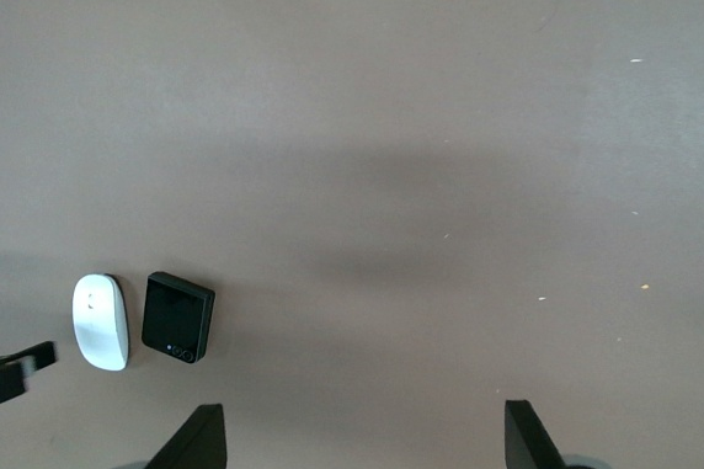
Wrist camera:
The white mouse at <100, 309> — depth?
0.513 m
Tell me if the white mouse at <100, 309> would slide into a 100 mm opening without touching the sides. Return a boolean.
True
